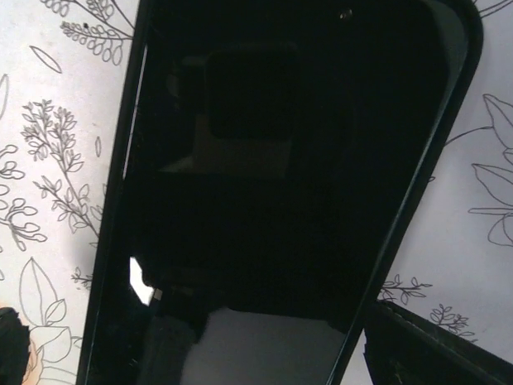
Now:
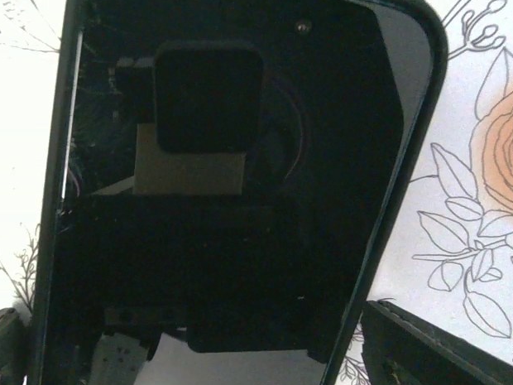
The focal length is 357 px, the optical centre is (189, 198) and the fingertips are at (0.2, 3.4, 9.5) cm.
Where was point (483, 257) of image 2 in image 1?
out of view
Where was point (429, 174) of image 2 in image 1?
[483, 126]
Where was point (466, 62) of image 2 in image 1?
out of view
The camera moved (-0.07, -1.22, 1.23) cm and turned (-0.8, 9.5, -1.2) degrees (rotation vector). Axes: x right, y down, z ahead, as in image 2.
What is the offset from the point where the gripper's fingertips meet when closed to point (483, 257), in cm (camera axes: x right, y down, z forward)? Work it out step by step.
Same point in image 1: out of view, so can't triangulate
Depth by eye: about 9.4 cm
Right of the camera: about 7.9 cm
Down from the camera: about 1.6 cm
Offset = (right, down, depth) - fingertips = (7.9, 1.6, 9.4) - (0.2, 3.4, 9.5) = (7.7, -1.8, -0.1) cm
Between the fingers? no
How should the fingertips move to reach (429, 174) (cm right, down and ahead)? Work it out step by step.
Same point in image 1: (483, 126)
Lens distortion: small
Corrected for the turn = (483, 126) rotated by (0.8, -9.5, 1.2) degrees = (397, 134)
Disparity in y = 134 - 174 = -40 px
Pixels from centre = 134 - 198 = -64 px
Depth = (focal length * move down - pixels from centre * move ahead) / disparity = (357 * (-1.22) - (-64) * 1.23) / (-40) = (-435.54 - (-78.72)) / (-40) = -356.82 / (-40) = 8.9 cm
Right of the camera = (x - centre x) * depth / focal length = (429 - 189) * 8.9 / 357 = 6.0 cm
Down from the camera = (y - centre y) * depth / focal length = (174 - 198) * 8.9 / 357 = -0.6 cm
Offset = (right, down, depth) - fingertips = (6.0, -0.6, 8.9) - (0.2, 3.4, 9.5) = (5.8, -4.0, -0.6) cm
Between the fingers? no
